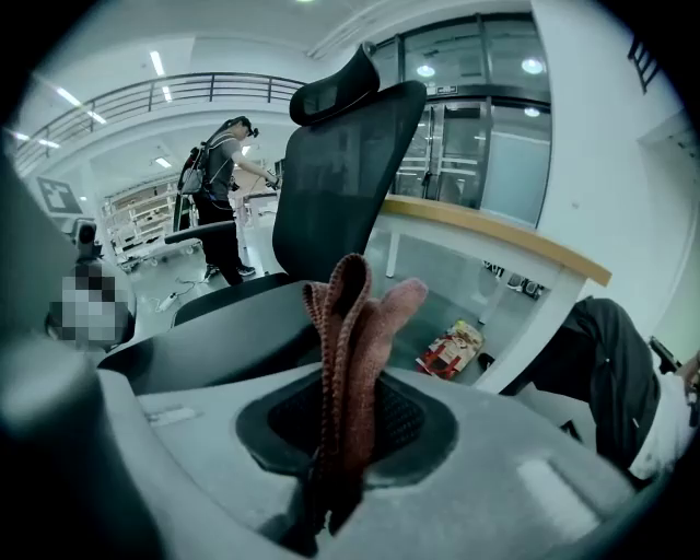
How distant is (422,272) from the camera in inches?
66.95

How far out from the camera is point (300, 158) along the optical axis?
436mm

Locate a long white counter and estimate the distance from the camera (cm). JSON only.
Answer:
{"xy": [492, 247], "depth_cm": 20.8}

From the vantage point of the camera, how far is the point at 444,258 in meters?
2.100

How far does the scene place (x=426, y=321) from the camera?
1.089 metres

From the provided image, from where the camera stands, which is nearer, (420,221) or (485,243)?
(485,243)

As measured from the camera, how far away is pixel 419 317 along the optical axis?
1117mm

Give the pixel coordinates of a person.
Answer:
[225,198]

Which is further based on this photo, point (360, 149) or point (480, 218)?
point (360, 149)

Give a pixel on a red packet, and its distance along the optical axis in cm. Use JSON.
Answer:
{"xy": [447, 350], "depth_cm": 70.0}

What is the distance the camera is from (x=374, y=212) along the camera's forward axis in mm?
279

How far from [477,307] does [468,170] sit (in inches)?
83.86

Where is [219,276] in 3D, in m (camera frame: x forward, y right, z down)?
(1.540, -1.440, -0.080)

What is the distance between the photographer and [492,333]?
95.6 centimetres

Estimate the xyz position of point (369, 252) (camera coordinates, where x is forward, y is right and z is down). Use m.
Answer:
(2.167, 0.243, -0.416)

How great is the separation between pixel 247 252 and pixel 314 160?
220.6 cm

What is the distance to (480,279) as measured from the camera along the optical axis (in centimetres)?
163.1

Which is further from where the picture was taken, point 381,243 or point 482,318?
point 381,243

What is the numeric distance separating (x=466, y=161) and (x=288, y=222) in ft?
9.386

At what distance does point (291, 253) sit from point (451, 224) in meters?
0.454
